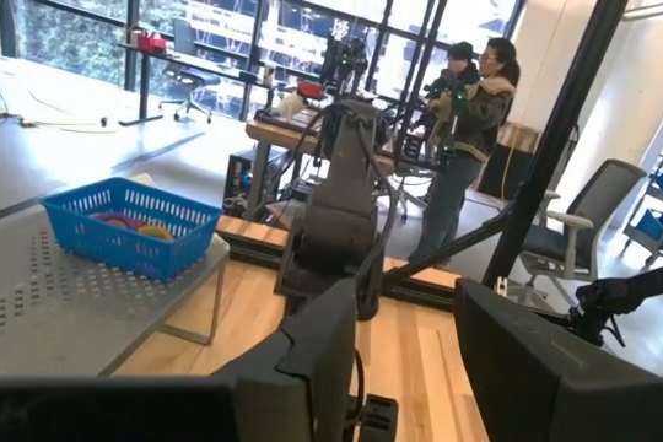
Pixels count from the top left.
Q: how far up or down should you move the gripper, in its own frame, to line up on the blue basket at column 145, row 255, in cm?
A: 11.5 down
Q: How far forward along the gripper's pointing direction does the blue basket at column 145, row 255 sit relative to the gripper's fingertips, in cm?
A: 27.8
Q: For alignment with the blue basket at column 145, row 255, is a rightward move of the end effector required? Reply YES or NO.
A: NO.
